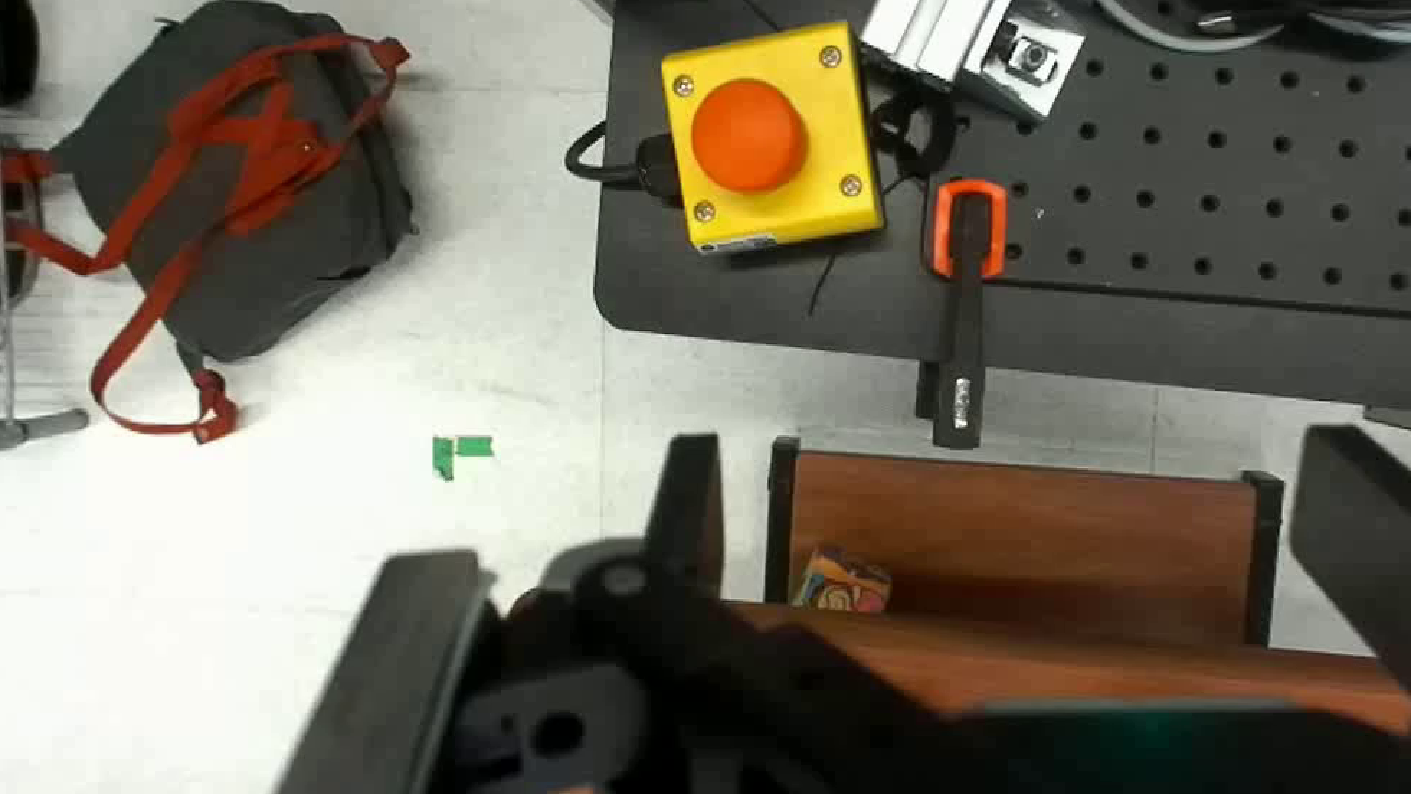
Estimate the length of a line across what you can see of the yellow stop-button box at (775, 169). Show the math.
Actual span ≈ 8.1 cm
Endpoints: (754, 38), (788, 243)
Apparent span = √((788 − 754)² + (243 − 38)²) = 208 px
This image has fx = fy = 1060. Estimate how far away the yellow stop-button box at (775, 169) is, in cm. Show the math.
Distance = focal length × actual span / apparent span = 1060 × 8.1 / 208 = 41.3 cm
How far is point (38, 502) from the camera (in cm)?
134.6
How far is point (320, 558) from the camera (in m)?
1.314
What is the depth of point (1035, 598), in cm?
113.8
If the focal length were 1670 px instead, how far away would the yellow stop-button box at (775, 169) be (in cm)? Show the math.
Distance = focal length × actual span / apparent span = 1670 × 8.1 / 208 = 65.0 cm
